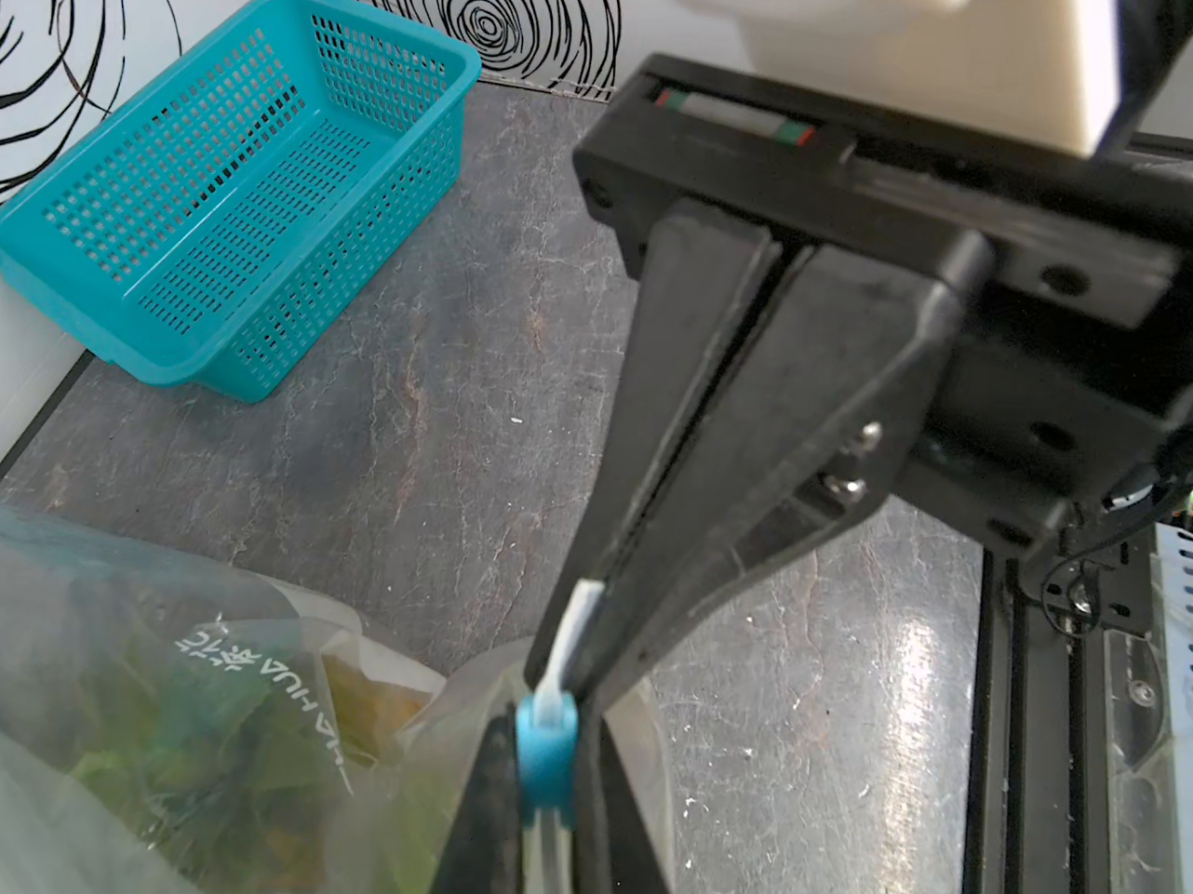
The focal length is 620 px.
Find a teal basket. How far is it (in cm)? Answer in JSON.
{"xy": [235, 204], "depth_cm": 61.4}
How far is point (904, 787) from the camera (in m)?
0.35
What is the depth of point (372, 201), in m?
0.48
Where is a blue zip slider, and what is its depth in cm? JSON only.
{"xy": [545, 759], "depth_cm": 8.6}
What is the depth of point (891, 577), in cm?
39.7
